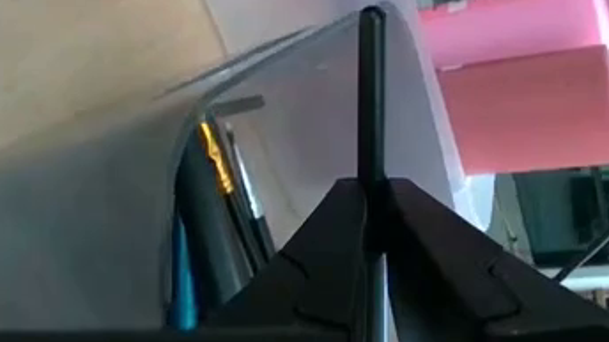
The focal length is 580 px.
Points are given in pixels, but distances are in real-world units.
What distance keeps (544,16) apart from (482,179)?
0.08m

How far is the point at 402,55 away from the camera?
0.19 meters

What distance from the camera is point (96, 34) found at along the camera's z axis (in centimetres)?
17.6

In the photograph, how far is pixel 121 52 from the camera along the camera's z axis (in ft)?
0.60

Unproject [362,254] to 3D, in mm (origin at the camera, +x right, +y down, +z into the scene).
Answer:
(8, 11, 79)

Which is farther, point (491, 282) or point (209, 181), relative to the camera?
point (209, 181)

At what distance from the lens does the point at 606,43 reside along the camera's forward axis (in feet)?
0.79

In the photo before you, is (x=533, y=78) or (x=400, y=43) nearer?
(x=400, y=43)

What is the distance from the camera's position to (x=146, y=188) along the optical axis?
10.5 cm

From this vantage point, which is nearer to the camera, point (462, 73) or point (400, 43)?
point (400, 43)

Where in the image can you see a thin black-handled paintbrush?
[370, 101]

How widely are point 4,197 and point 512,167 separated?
0.640 ft

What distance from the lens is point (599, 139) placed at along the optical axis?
220 millimetres

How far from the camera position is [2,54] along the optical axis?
0.15m

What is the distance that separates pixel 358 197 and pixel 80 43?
0.11m

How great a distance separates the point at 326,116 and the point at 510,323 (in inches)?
6.32

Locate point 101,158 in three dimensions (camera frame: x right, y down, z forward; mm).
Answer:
(-37, -2, 108)

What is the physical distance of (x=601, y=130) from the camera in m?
0.22
